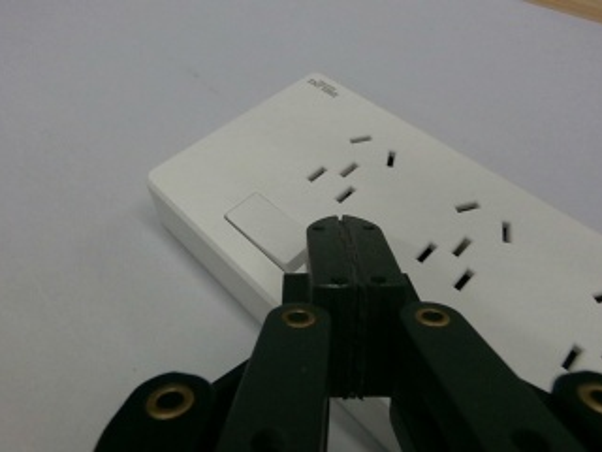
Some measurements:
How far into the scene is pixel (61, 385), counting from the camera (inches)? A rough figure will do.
5 inches or so.
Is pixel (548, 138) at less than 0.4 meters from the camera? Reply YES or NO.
YES
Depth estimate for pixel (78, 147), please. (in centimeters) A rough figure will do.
18 centimeters.
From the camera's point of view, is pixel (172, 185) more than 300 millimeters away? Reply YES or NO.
NO
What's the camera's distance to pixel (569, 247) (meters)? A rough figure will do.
It's roughly 0.12 meters from the lens.
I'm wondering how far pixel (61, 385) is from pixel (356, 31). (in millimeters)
Just about 222 millimeters.
